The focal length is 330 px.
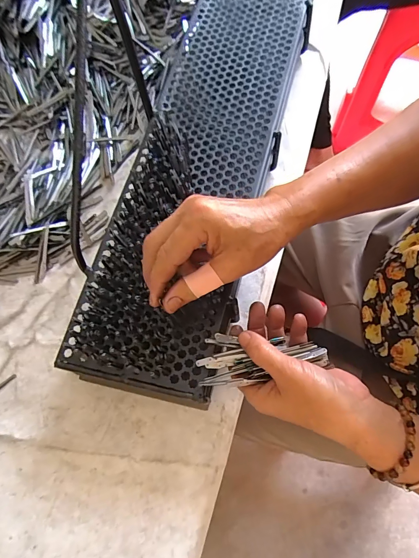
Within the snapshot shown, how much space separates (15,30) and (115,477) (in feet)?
2.110

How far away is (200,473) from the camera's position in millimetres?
307

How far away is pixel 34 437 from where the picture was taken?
344mm

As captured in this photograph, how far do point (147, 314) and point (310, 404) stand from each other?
170 mm

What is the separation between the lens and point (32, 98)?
53.5cm

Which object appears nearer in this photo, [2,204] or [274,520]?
[2,204]

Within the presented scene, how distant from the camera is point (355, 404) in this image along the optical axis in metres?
0.227

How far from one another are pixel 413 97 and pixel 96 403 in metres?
1.520

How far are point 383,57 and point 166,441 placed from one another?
43.85 inches

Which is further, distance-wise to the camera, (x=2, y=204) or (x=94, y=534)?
(x=2, y=204)

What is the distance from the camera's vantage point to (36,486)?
12.81 inches

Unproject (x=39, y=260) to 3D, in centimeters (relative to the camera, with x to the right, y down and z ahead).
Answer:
(-20.3, -1.5, 43.5)

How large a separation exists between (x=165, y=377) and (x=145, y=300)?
77 mm

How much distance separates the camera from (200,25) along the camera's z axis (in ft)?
1.615

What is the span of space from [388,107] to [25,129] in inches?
50.39

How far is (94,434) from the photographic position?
0.337 meters

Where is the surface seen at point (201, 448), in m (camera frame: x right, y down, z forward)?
(-0.008, 0.175, 0.318)

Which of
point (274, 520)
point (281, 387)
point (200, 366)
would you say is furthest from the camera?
point (274, 520)

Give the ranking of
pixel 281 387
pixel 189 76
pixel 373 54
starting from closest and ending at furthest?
pixel 281 387 → pixel 189 76 → pixel 373 54

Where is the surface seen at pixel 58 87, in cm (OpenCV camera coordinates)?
(-20.8, -26.2, 54.4)

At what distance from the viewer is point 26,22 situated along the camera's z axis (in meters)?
0.572

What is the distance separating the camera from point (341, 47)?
1032 mm
